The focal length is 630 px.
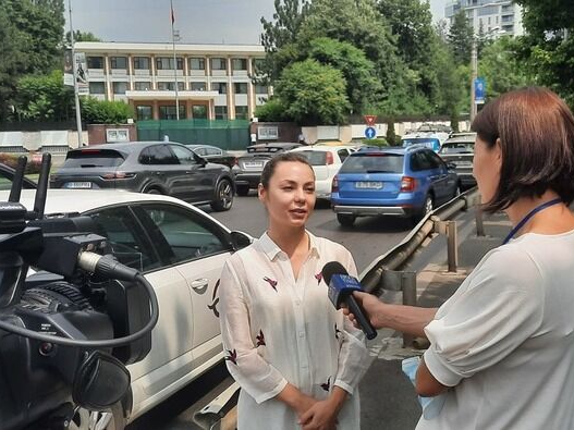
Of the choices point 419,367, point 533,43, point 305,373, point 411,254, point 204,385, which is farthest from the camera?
point 533,43

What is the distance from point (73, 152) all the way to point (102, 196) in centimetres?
984

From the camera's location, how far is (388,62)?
178ft

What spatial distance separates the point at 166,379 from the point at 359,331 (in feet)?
5.53

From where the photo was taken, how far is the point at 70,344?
1.49 meters

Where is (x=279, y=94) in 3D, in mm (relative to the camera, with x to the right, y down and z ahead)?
(-574, -9205, 47795)

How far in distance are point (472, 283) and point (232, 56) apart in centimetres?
8102

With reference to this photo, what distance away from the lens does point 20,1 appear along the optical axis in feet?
199

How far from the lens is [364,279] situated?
416 cm

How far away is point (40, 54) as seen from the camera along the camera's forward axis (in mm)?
59862

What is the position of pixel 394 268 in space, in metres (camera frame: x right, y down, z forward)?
(0.86, 0.43, 5.00)

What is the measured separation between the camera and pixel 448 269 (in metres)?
7.90

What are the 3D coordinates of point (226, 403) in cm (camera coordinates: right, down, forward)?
(-26, 82, 273)

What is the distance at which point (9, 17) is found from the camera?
58.1 metres

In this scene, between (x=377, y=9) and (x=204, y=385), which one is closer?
(x=204, y=385)

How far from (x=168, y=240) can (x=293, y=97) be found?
43269 mm

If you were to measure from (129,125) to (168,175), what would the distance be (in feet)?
117

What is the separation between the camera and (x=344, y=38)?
5087 centimetres

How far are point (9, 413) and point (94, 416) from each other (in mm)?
1074

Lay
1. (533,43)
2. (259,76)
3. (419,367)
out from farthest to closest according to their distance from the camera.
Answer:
(259,76), (533,43), (419,367)

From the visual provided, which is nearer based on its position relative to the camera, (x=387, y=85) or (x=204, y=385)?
(x=204, y=385)

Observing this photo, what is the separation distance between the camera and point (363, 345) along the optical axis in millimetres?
2359

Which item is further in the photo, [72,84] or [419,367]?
[72,84]
